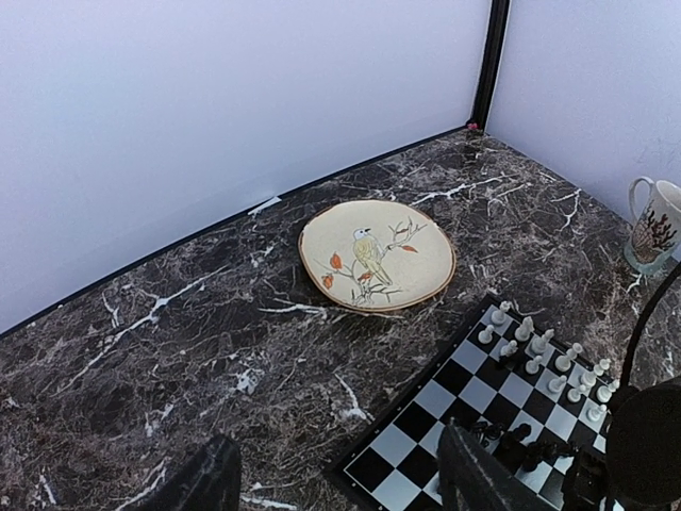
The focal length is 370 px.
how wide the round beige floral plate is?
Close to 19.5cm.
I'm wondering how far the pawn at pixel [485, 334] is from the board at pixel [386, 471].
18.2cm
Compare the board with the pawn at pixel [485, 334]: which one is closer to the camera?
Looks like the board.
